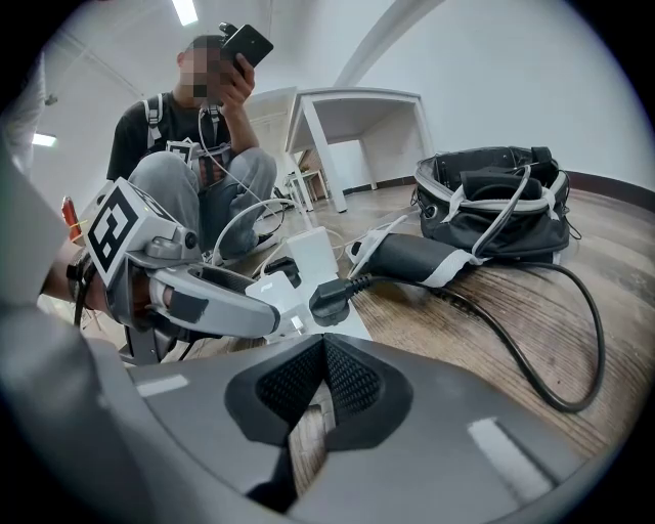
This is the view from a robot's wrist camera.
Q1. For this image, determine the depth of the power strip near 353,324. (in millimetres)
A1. 123 mm

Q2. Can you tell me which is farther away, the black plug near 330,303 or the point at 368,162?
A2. the point at 368,162

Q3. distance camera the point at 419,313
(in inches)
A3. 5.5 in

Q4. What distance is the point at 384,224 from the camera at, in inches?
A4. 17.7 in

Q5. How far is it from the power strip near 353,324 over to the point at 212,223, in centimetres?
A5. 52.6 cm

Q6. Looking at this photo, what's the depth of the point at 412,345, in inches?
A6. 4.4 in

